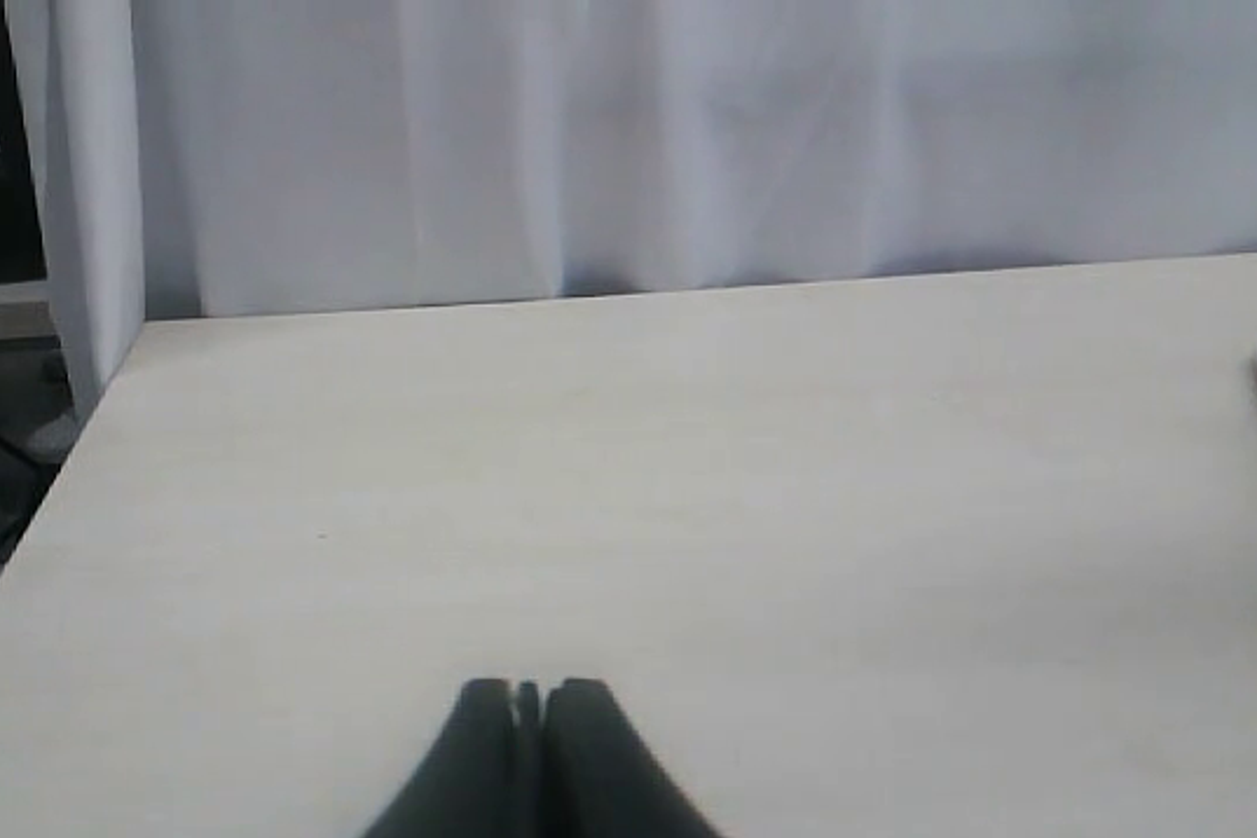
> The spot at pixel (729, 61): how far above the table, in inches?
4.9 inches
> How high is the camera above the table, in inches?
10.7 inches
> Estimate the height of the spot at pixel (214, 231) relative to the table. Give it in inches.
2.0 inches
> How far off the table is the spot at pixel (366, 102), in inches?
4.6 inches
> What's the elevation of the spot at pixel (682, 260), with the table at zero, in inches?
0.8 inches
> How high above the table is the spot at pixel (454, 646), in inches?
0.0 inches
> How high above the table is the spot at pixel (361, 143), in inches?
3.8 inches
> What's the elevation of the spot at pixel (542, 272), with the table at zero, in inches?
0.7 inches
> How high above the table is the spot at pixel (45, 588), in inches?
0.0 inches
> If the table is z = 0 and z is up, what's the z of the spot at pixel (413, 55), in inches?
5.5 inches
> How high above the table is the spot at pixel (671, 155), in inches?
3.2 inches
